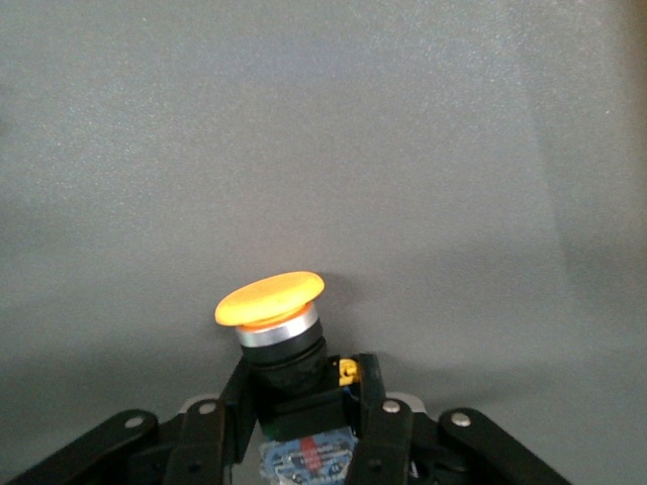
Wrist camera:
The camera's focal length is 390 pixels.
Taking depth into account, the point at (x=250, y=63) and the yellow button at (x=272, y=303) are 9.3 centimetres apart.
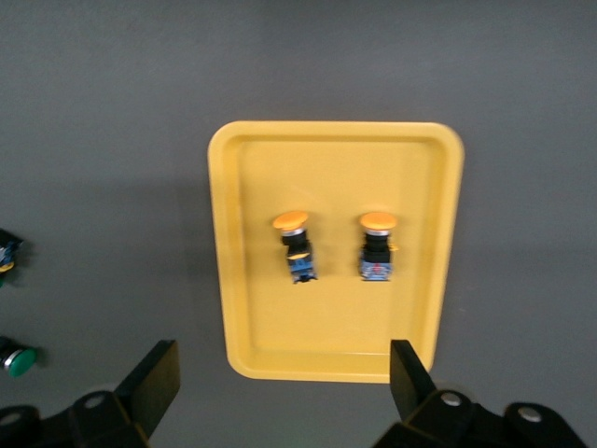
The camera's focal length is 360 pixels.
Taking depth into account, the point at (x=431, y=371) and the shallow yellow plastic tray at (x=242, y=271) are 30.0 centimetres apart.
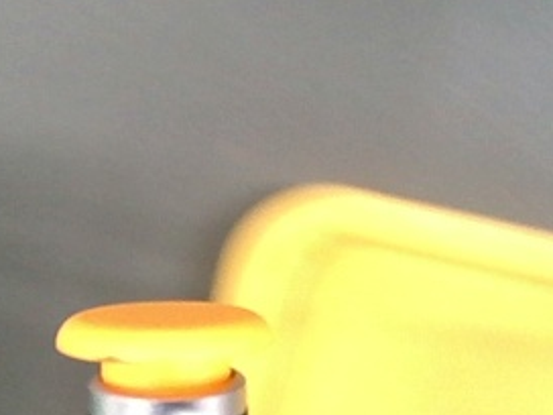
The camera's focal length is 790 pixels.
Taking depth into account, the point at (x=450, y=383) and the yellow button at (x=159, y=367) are 20.8 centimetres apart.
